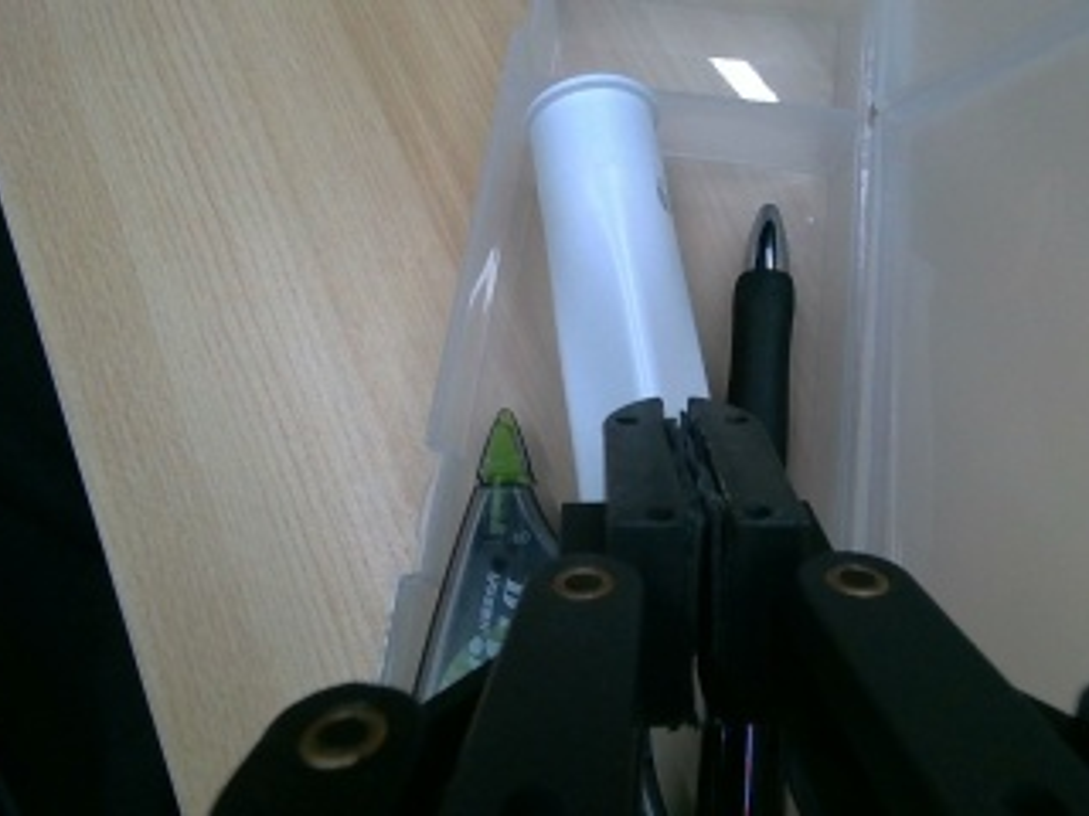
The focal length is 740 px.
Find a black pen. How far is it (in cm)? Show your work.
Pixel: (764, 331)
Opposite edges: (732, 332), (790, 335)
Span in pixels = √((790 − 732)² + (335 − 332)²) = 58 px
True span ≈ 1.1 cm
Depth = focal length × true span ÷ span in pixels = 740 × 1.1 ÷ 58 = 14.0 cm
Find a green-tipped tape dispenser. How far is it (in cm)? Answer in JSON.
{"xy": [491, 549], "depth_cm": 13.2}
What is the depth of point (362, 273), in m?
0.154
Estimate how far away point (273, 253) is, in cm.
15.5
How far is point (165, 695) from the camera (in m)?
0.132
